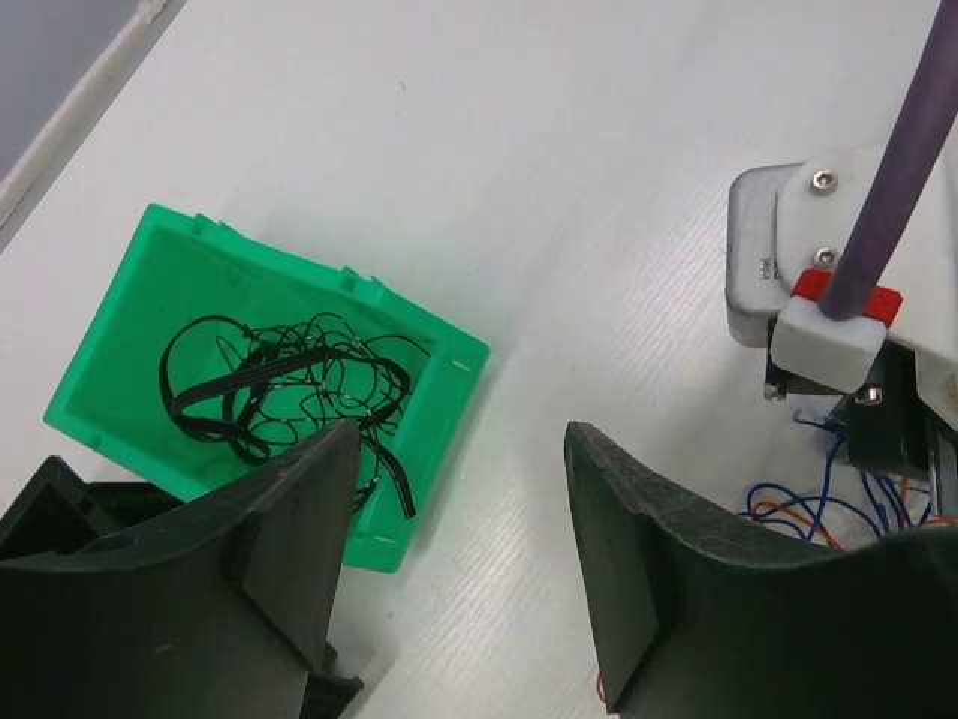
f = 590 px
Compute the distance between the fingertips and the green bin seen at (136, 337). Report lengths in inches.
9.0
